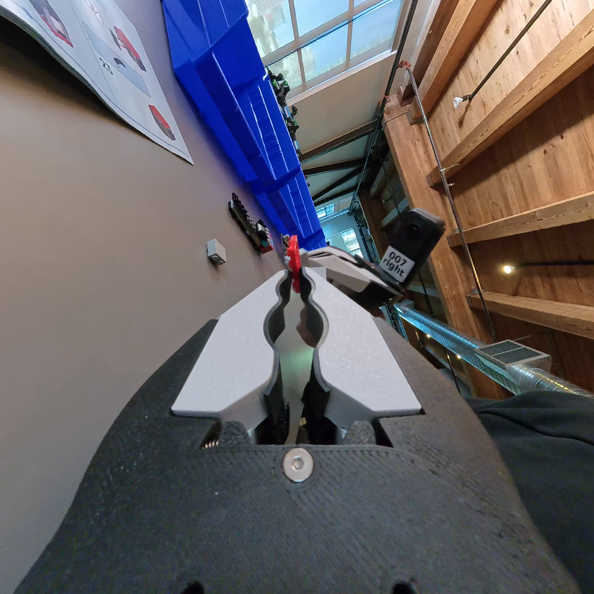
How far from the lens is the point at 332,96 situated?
159.49 inches

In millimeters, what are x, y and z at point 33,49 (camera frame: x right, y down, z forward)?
(-125, -118, 118)

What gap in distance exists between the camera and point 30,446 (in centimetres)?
7.1

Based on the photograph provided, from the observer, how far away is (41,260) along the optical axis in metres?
0.091

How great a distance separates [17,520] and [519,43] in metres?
4.342

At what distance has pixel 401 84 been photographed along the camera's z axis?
4298mm

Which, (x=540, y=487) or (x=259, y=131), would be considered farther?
(x=259, y=131)

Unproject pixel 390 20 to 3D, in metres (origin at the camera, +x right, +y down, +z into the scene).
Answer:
(1.213, -3.579, 3.230)

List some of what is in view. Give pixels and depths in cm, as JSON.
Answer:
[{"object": "red plate", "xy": [293, 261], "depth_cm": 14.1}, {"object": "partly built dark model", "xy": [249, 223], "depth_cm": 33.3}]

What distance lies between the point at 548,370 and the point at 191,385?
4168mm

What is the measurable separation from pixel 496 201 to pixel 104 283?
15.702ft

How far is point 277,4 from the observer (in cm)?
261.7

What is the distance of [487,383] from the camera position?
14.888 ft

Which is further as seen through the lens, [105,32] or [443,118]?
[443,118]

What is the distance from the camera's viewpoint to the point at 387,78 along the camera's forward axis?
161.51 inches

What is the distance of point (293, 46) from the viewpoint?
3.095 meters

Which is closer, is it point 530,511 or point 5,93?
point 5,93

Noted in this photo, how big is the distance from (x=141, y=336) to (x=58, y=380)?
0.039m
